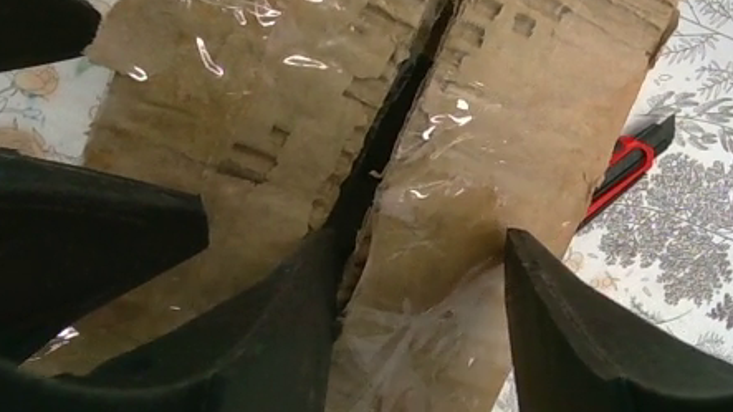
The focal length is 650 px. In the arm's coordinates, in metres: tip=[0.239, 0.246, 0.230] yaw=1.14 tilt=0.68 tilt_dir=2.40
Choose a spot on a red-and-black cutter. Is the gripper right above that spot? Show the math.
Red-and-black cutter: pixel (636, 153)
Spot straight below the gripper: (423, 244)
Offset right in the picture ≈ 0.179 m
Offset up in the picture ≈ -0.031 m, ignoring height (the point only appears above the landing spot because of the viewpoint)
Picture right, in the arm's axes = (cos(yaw), sin(yaw)) = (cos(1.14), sin(1.14)) = (0.418, 0.909)
Picture up, in the arm's axes = (-sin(yaw), cos(yaw)) = (-0.909, 0.418)
Move = offset right * picture right + offset up * picture up = 0.179 * (0.418, 0.909) + (-0.031) * (-0.909, 0.418) = (0.103, 0.150) m
New position = tip + move = (0.239, 0.246) + (0.103, 0.150) = (0.342, 0.396) m
Length of the move = sqrt(0.103^2 + 0.150^2) = 0.182 m
Lined up (within 0.02 m)? 0.182 >= 0.02, so no
